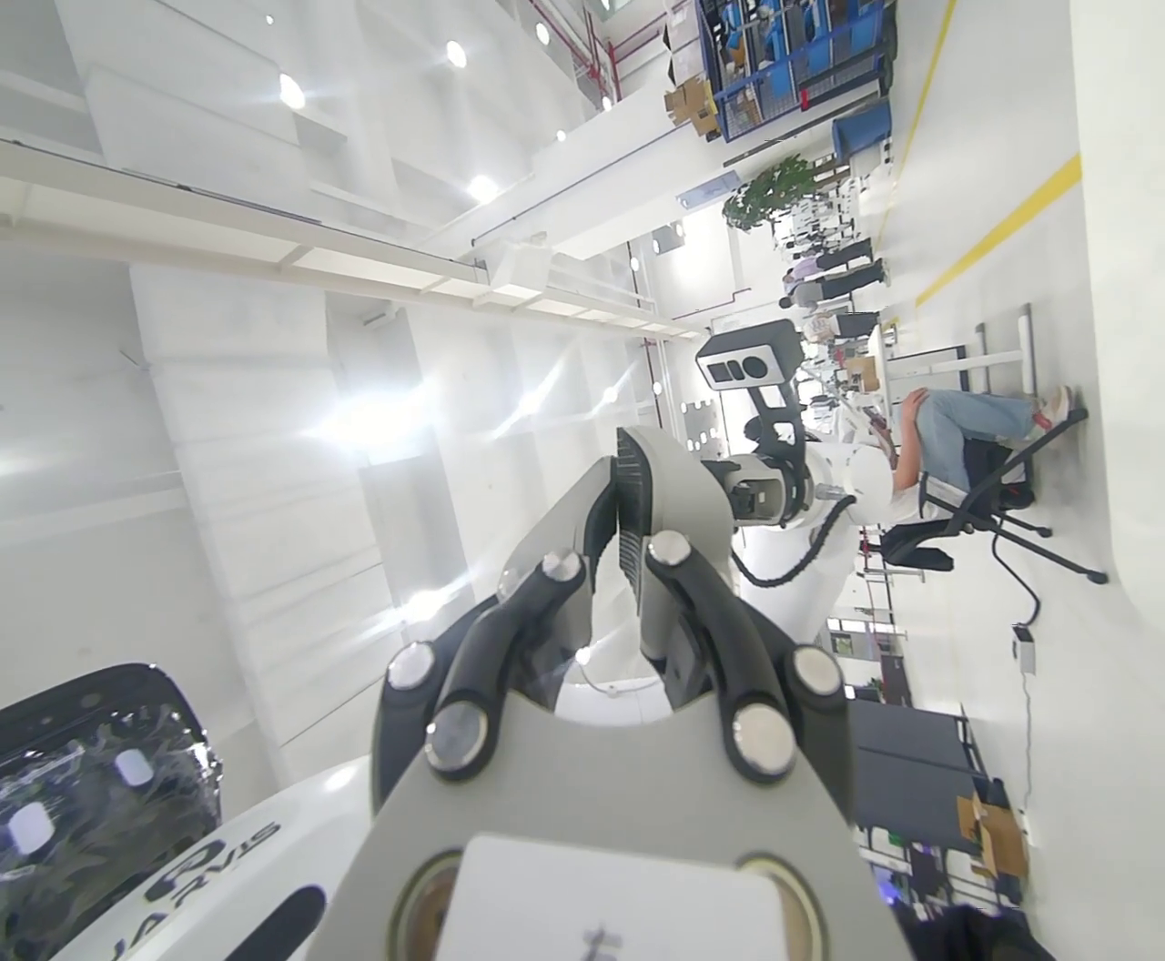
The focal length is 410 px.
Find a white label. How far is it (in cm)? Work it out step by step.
Pixel: (523, 899)
Edge pixels: (452, 897), (778, 897)
Size in the image = 778 − 452 = 326 px
Real size ≈ 3.7 cm
Distance from the camera = focal length × real size ÷ size in the image = 410 × 3.7 ÷ 326 = 4.7 cm
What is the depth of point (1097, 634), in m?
1.838
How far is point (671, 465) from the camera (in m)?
0.100
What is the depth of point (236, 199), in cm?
323.9
